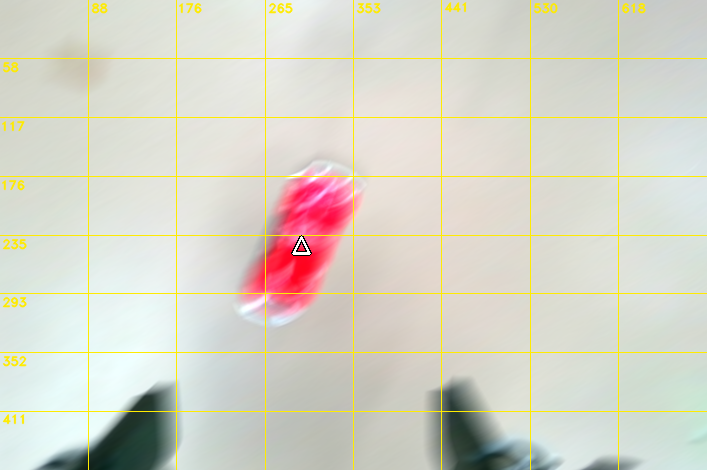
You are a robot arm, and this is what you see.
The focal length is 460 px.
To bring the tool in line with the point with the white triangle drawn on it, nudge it left.
